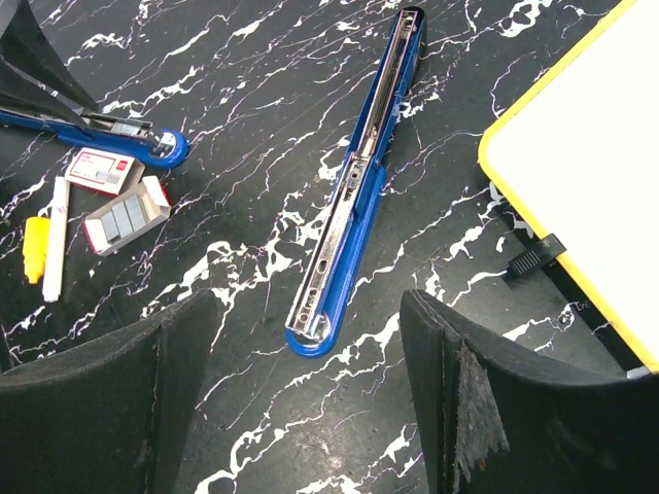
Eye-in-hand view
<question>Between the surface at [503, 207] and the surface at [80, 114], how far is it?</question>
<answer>around 38.4 cm</answer>
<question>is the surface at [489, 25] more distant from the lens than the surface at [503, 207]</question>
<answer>yes</answer>
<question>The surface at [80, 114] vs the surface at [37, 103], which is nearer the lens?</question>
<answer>the surface at [37, 103]</answer>
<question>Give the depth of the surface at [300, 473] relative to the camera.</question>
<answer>around 26.5 cm</answer>
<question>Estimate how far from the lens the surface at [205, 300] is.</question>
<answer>around 14.0 cm</answer>
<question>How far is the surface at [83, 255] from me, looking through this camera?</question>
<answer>around 36.3 cm</answer>
